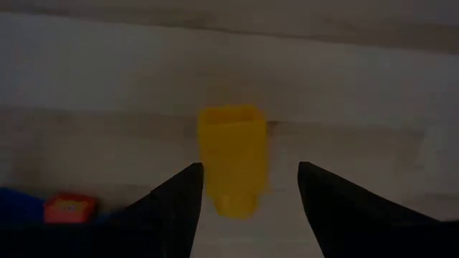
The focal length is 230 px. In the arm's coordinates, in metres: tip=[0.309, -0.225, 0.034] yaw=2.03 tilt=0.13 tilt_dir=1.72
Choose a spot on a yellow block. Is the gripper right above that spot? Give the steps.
Yellow block: pixel (231, 159)
Going straight down, the gripper lands at: (250, 165)
Error right in the picture: about -0.009 m
Error up in the picture: about 0.004 m
Picture right, in the arm's axes = (cos(yaw), sin(yaw)) = (cos(2.03), sin(2.03)) = (-0.443, 0.896)
Picture up, in the arm's axes = (-sin(yaw), cos(yaw)) = (-0.896, -0.443)
Move = error right * picture right + error up * picture up = -0.009 * (-0.443, 0.896) + 0.004 * (-0.896, -0.443) = (0.000, -0.010) m
Target = tip + move = (0.309, -0.225) + (0.000, -0.010) = (0.309, -0.235) m
Distance to move = sqrt(0.000^2 + (-0.010)^2) = 0.010 m
Lined up (within 0.02 m)? 0.010 < 0.02, so yes
